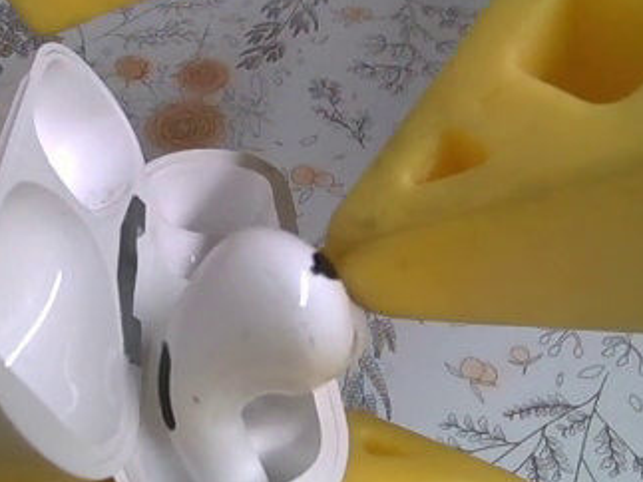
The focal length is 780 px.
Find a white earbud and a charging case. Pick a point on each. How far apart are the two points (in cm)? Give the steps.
White earbud: pixel (267, 321), depth ≈ 6.2 cm
Charging case: pixel (64, 247), depth ≈ 7.4 cm
Gap in the image plane ≈ 1.9 cm
Depth gap = 7.4 - 6.2 = 1.2 cm
Distance = sqrt(gap in the image plane^2 + depth gap^2) = sqrt(1.9^2 + 1.2^2) = 2.2 cm
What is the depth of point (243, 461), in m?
0.07
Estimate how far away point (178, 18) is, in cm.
45.4
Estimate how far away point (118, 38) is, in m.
0.44
